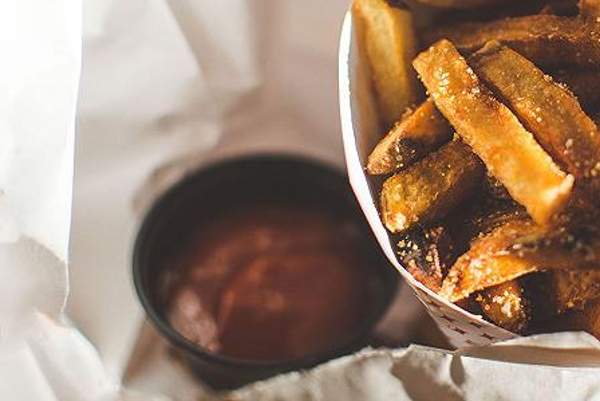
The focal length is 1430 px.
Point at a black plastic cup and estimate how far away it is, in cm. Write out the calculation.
Pixel: (237, 193)
Endpoints: (133, 268), (371, 234)
Apparent size = √((371 − 133)² + (268 − 234)²) = 240 px
Actual size ≈ 6.1 cm
Distance from the camera = focal length × actual size ÷ apparent size = 1430 × 6.1 ÷ 240 = 36.3 cm
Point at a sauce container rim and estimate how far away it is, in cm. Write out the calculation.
Pixel: (255, 169)
Endpoints: (139, 228), (394, 293)
Apparent size = √((394 − 139)² + (293 − 228)²) = 263 px
Actual size ≈ 6.5 cm
Distance from the camera = focal length × actual size ÷ apparent size = 1430 × 6.5 ÷ 263 = 35.3 cm
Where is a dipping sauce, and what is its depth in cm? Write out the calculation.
Pixel: (267, 282)
Endpoints: (162, 293), (368, 271)
Apparent size = √((368 − 162)² + (293 − 271)²) = 207 px
Actual size ≈ 5.1 cm
Distance from the camera = focal length × actual size ÷ apparent size = 1430 × 5.1 ÷ 207 = 35.2 cm
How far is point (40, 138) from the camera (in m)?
0.297
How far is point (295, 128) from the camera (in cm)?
38.5
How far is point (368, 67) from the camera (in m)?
0.306
